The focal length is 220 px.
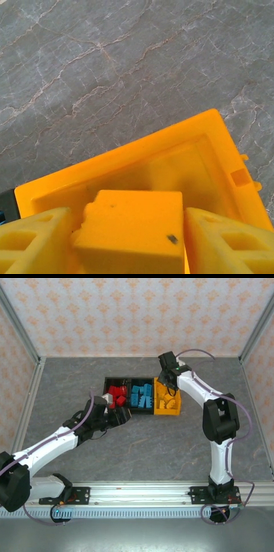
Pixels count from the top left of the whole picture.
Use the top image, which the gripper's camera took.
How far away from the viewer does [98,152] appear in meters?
0.201

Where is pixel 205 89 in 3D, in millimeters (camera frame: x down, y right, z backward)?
(-39, 57, -188)

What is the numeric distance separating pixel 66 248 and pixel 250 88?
173 millimetres

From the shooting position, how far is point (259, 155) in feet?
0.573

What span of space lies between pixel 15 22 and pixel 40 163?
15.9 centimetres

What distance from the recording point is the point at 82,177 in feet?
0.390

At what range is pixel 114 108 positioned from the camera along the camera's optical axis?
202 millimetres

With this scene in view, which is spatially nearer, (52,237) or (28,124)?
(52,237)

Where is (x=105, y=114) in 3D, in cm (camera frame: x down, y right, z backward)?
(-2.1, -2.9, -20.3)

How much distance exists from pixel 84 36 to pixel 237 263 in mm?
221

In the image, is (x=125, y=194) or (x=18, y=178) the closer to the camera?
(x=125, y=194)

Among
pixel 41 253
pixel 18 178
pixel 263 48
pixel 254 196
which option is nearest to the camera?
pixel 41 253

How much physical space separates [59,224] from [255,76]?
0.588ft

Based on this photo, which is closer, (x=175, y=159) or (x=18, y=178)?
(x=175, y=159)

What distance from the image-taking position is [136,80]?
0.660ft

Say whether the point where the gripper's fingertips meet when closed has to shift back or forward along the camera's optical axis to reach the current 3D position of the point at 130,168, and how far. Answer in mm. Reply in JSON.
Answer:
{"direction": "forward", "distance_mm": 23}

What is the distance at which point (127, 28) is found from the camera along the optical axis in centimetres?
20.8

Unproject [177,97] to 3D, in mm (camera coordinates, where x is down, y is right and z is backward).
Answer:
(-34, 35, -192)

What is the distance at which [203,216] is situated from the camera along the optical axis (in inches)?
3.25

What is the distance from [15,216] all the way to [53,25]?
19.1 cm

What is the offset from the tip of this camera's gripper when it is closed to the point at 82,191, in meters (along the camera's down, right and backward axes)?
(-0.005, -0.026, -0.025)

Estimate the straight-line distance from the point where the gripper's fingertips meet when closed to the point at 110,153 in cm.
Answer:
3.7

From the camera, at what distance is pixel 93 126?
204mm

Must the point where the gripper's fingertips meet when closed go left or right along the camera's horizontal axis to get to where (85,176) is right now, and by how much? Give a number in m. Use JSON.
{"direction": "left", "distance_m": 0.024}

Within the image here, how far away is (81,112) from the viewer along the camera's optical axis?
20.8 cm

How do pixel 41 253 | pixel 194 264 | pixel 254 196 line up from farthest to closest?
pixel 254 196 → pixel 194 264 → pixel 41 253
